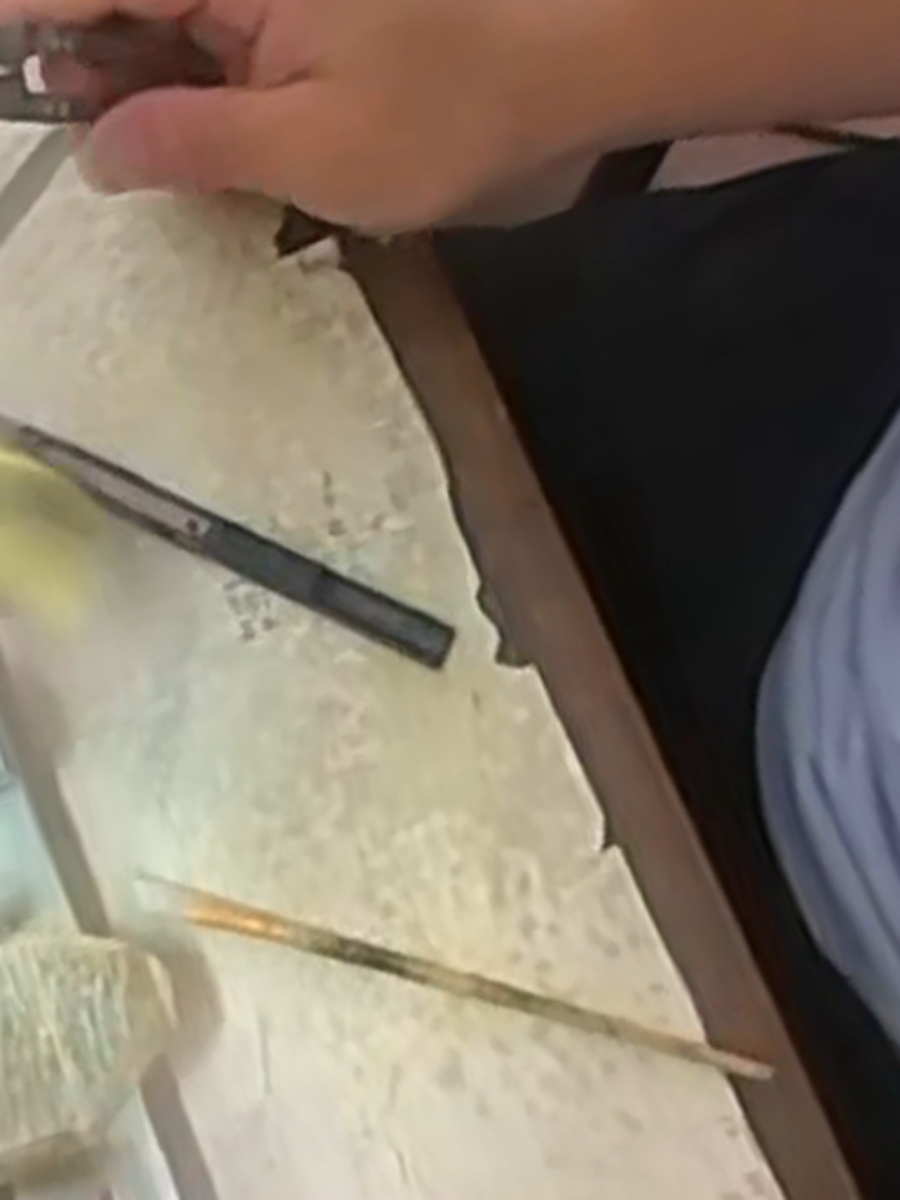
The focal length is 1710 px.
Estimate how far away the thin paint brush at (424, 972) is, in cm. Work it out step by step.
Edge pixels: (136, 888), (768, 1076)
Actual size across the line of sight: about 15.7 cm
Size in pixels = sqrt((768 - 136)^2 + (1076 - 888)^2) = 659 px
Distance = focal length * actual size / size in pixels = 1710 * 15.7 / 659 = 40.7 cm
